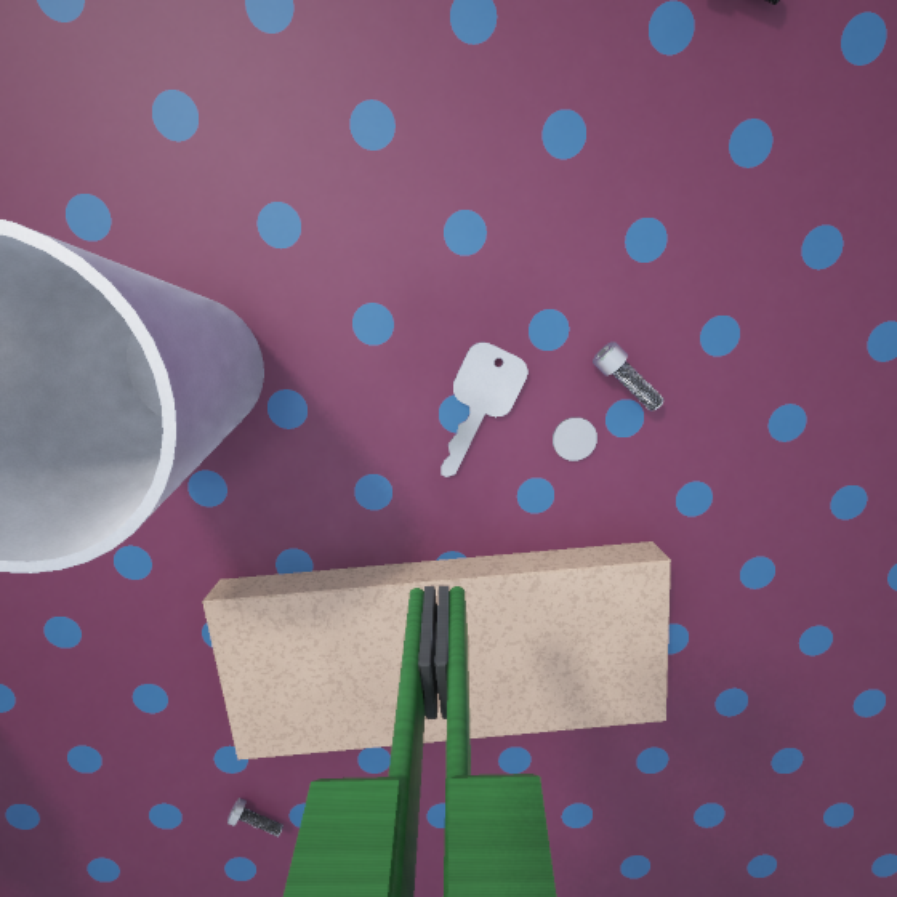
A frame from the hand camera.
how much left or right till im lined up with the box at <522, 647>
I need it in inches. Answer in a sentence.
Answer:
The lateral move that lines the hand up with the box at <522, 647> is 1.4 inches right.
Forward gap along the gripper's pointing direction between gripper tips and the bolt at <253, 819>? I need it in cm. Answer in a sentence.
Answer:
Depth-wise, along the approach, the bolt at <253, 819> lies in front of the fingers by 5.3 centimetres.
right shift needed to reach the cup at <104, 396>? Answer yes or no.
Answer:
no
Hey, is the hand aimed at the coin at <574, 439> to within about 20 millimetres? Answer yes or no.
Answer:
no
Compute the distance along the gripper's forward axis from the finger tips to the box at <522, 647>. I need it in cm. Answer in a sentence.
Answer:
Along where the gripper points, the separation between its tips and the box at <522, 647> is 7.2 centimetres.
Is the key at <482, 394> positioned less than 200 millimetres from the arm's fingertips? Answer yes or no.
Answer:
yes
